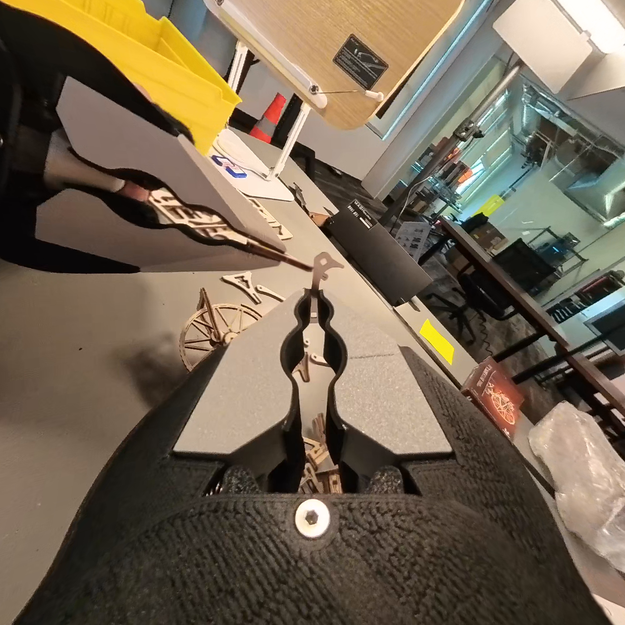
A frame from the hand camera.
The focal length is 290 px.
1. How far away from the viewer does the spot at (460, 119) sit? Answer in centimeters. Return JSON.
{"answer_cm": 499.3}
2. From the camera's viewpoint, is the spot at (146, 354) closer in than the spot at (310, 65)? Return JSON.
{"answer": true}
3. the spot at (72, 232) or the spot at (310, 244) nearer to camera
Return JSON.
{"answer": "spot at (72, 232)"}
4. What's the depth to the spot at (265, 260)? Answer in centimeters. Return JSON.
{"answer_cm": 14.3}
5. Checking: how far is the spot at (415, 27) from my camera right now? Answer in centimeters. Return JSON.
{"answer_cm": 38.1}
6. What distance separates the spot at (310, 244) from the spot at (72, 232)? Answer in centimeters. Return JSON.
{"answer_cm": 38.0}
